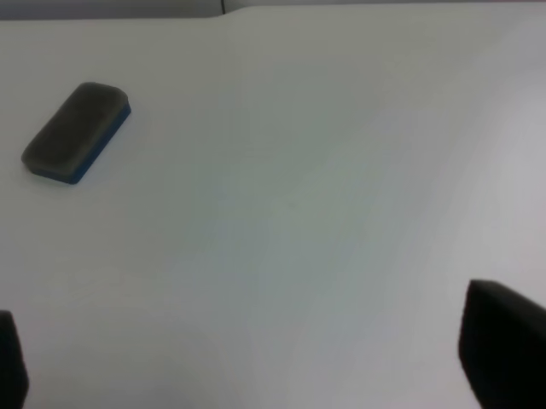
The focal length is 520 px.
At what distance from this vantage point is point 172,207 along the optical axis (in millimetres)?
454

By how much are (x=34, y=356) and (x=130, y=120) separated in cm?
23.9

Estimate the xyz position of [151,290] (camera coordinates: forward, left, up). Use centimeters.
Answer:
(41.0, 9.9, -5.8)

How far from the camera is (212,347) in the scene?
38.2cm

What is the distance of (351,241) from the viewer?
16.83 inches

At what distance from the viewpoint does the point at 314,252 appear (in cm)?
42.3

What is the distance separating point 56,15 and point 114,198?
29.9 cm

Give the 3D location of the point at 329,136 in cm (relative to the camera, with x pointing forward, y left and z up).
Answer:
(49.3, -4.9, 7.4)

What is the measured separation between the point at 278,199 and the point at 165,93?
18.0 cm

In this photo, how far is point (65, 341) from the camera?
15.31 inches

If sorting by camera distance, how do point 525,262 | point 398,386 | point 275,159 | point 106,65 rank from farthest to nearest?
1. point 106,65
2. point 275,159
3. point 525,262
4. point 398,386

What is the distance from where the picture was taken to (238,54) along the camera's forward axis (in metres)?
0.56

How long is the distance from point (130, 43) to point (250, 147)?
0.21 meters

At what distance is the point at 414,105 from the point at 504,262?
7.12 inches

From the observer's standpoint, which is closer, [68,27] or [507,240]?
[507,240]

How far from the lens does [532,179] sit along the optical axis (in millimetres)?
456

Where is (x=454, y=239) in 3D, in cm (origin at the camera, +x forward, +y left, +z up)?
(42.5, -14.2, -1.9)

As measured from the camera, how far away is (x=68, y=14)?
0.62 meters

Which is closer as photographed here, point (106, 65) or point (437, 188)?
point (437, 188)

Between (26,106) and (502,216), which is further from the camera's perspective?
(26,106)

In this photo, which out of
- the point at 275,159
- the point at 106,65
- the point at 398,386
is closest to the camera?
the point at 398,386

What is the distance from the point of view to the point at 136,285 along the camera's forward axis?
0.41m

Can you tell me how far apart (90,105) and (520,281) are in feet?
1.34
